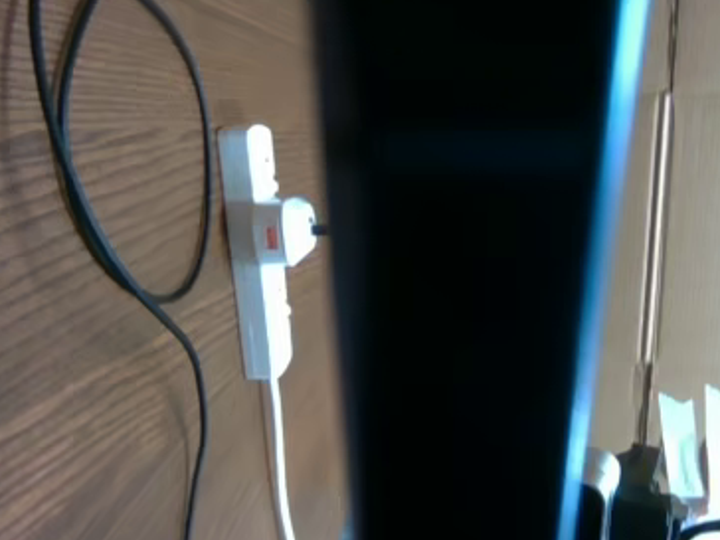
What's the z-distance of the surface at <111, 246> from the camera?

Maybe 0.368 m.

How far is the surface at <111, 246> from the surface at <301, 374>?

Around 0.373 m, point to point.

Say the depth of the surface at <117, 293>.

Roughly 0.375 m from the viewpoint.

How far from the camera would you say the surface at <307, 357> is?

0.729 m, roughly.

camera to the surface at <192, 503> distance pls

About 0.455 m.

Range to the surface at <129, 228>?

0.387 m from the camera.

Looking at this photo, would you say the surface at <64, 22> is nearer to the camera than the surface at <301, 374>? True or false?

True.

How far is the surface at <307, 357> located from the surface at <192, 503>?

My estimate is 0.287 m.

